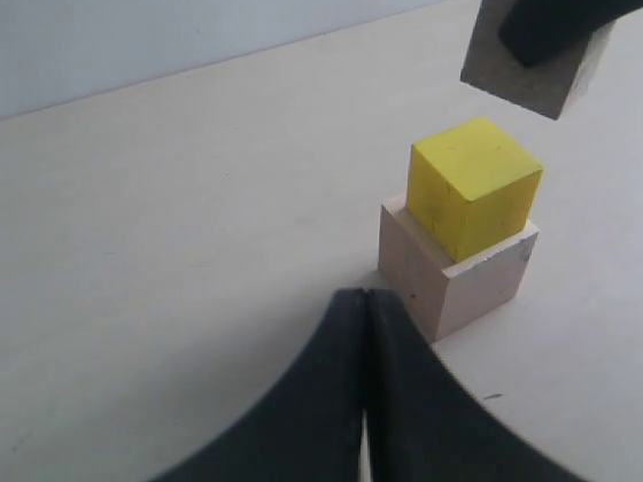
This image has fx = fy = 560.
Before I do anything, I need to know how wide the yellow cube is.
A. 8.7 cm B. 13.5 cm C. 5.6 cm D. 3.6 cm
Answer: A
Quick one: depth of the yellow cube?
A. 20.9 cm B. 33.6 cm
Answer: B
